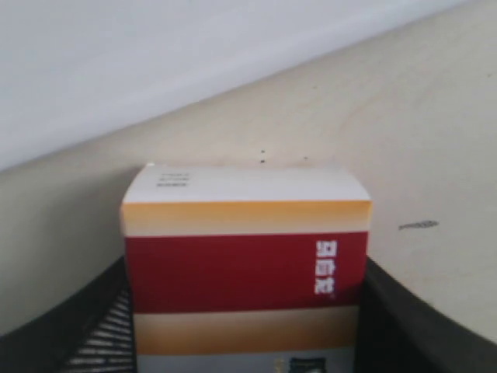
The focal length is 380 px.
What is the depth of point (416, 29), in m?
0.112
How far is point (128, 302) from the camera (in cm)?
9.1
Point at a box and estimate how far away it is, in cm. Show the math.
Location: (245, 258)
Endpoints: (128, 269), (364, 269)
Span in pixels = 364 - 128 = 236 px
Physical span ~ 5.7 cm
Depth = focal length * physical span / span in pixels = 380 * 5.7 / 236 = 9.2 cm
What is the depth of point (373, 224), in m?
0.128
